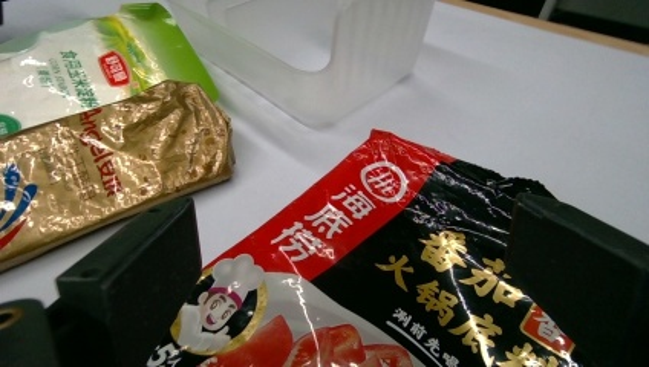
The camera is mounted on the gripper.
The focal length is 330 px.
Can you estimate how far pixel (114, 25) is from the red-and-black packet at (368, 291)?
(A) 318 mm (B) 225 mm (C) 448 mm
(A)
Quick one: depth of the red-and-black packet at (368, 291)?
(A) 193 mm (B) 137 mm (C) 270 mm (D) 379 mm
(B)
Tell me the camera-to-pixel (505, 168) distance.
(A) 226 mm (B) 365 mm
(A)
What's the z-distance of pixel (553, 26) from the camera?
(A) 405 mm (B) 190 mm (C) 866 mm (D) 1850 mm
(A)
